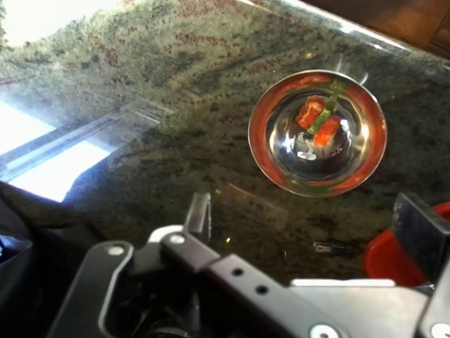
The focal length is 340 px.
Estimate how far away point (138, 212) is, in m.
0.494
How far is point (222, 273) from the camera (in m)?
0.091
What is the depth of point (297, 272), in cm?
46.2
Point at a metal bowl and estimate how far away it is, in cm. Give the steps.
Position in the image: (317, 172)
Opposite edges: (317, 70), (317, 196)
Size in pixels = 196 - 70 = 126 px
Physical size: about 12.0 cm
Depth = focal length * physical size / size in pixels = 340 * 12.0 / 126 = 32.4 cm
